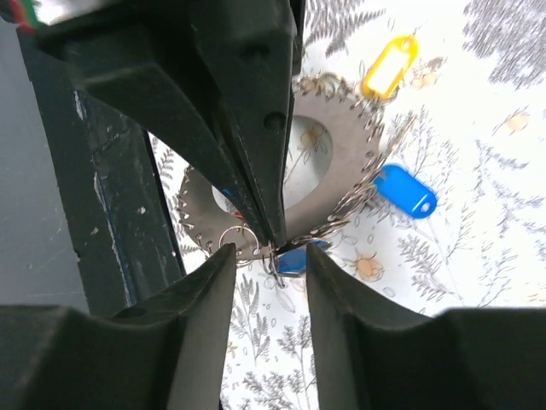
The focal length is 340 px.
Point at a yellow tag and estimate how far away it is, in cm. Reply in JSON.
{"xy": [397, 57], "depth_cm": 23.2}
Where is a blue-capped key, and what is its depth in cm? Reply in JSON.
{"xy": [397, 185], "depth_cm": 22.3}
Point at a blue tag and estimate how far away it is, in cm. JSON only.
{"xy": [293, 262], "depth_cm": 18.3}
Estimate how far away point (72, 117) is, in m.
0.340
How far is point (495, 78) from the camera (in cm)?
21.2
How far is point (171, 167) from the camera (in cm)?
29.8
